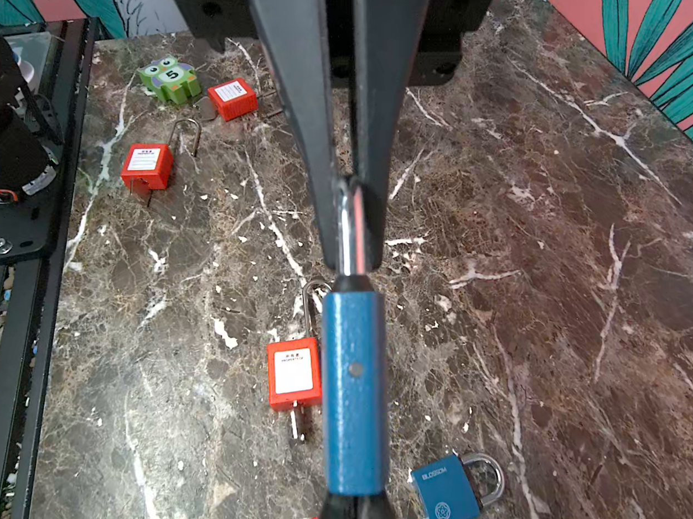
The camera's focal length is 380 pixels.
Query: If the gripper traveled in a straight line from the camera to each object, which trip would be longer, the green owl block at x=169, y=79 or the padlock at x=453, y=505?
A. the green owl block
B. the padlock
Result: A
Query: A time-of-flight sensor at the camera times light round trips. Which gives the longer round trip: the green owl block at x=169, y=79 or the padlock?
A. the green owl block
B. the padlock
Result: A
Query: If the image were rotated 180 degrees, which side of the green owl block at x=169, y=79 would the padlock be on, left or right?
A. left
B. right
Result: A
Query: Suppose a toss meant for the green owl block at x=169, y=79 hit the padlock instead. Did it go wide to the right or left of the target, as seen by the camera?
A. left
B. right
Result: B
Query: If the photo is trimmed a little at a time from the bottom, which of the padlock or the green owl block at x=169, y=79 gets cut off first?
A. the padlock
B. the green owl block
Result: A
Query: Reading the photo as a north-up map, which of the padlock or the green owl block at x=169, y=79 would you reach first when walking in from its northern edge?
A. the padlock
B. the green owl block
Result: B
